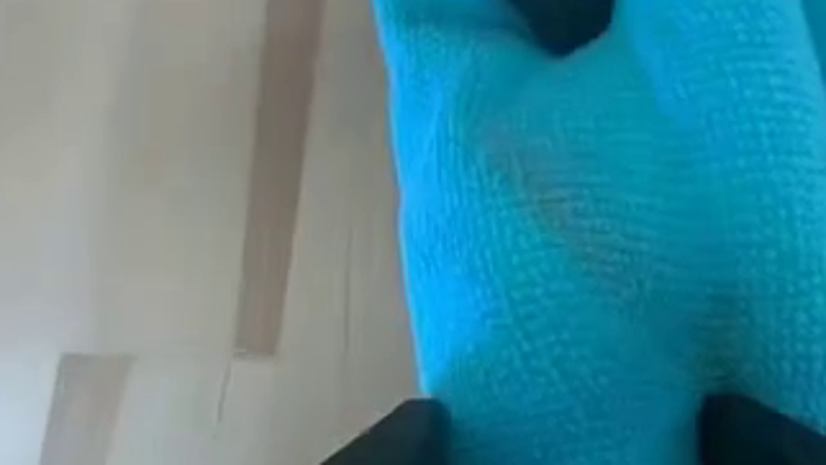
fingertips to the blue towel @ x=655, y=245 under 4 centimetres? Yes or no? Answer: yes
